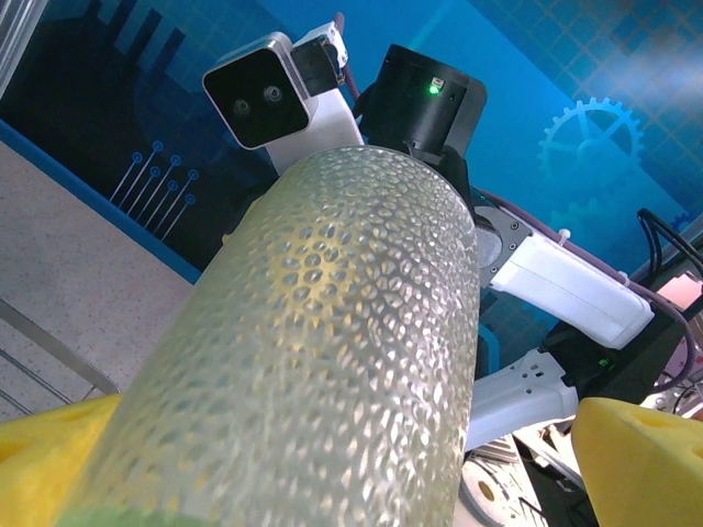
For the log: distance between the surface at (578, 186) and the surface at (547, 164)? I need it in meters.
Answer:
That's roughly 0.063 meters.
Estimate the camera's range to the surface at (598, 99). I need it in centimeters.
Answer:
63.8 centimeters, roughly.
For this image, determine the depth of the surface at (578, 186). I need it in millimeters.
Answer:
Depth: 679 millimeters.
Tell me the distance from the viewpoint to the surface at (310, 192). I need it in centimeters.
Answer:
10.9 centimeters from the camera.
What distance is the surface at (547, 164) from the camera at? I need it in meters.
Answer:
It's 0.672 meters away.
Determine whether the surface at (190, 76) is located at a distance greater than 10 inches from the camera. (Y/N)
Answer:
Y
